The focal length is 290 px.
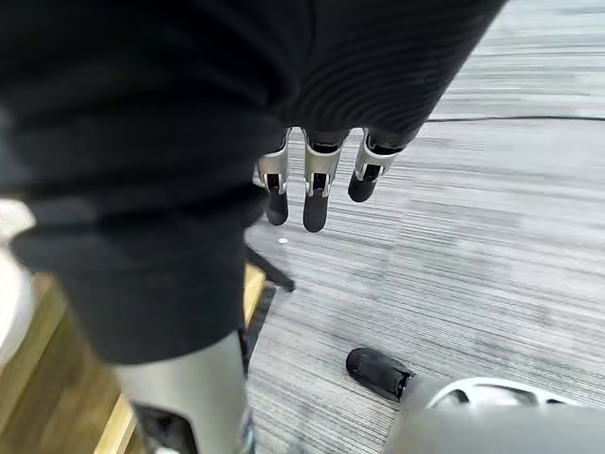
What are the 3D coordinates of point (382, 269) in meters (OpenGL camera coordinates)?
(0.180, -0.060, -0.579)

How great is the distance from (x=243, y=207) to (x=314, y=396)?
564 millimetres

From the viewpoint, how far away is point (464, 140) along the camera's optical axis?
0.621 m

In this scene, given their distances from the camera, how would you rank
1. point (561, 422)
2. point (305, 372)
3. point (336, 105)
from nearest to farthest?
point (336, 105) → point (561, 422) → point (305, 372)

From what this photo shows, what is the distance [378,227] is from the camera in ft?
2.024

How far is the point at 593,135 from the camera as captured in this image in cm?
52.8

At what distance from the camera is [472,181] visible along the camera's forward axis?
0.582 metres

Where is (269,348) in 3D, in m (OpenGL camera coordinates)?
(-0.051, -0.229, -0.601)

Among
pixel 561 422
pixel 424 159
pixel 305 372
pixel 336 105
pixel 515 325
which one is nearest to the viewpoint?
pixel 336 105

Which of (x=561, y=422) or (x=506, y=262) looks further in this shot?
(x=506, y=262)

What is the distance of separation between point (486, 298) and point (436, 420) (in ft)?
1.414

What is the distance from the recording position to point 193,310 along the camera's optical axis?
54 mm

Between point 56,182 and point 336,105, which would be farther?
point 336,105

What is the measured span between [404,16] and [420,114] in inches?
1.39

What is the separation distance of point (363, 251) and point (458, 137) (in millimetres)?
332

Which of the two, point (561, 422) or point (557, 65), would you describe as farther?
point (557, 65)

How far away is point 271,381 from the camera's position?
1.878ft

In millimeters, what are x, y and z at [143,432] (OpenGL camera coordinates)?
(-32, -41, -60)

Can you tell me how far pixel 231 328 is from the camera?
62mm

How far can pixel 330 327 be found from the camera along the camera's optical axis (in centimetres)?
57.1

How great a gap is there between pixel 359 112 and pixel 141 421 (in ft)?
0.275

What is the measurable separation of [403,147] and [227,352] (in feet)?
0.331

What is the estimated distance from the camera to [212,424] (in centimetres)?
6.3
